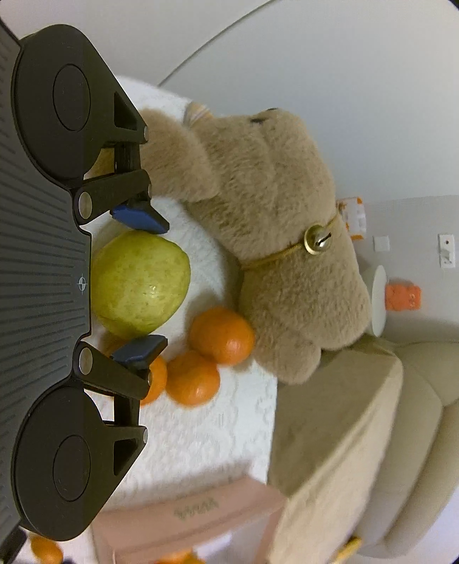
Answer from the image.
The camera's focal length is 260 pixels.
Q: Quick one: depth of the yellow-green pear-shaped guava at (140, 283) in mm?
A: About 121 millimeters.
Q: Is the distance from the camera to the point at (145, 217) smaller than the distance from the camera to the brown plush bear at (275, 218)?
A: Yes.
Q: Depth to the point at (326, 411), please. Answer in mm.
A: About 721 millimeters.
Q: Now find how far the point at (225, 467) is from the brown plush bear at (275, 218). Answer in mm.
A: About 269 millimeters.
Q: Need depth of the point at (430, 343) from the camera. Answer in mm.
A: About 1059 millimeters.
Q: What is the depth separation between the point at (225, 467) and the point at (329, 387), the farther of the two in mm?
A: About 626 millimeters.
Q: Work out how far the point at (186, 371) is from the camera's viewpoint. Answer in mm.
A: About 180 millimeters.
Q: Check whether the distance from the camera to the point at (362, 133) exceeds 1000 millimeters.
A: No.
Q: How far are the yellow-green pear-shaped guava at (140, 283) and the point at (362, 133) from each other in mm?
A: About 842 millimeters.
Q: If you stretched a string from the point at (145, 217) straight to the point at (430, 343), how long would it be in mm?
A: About 1504 millimeters.
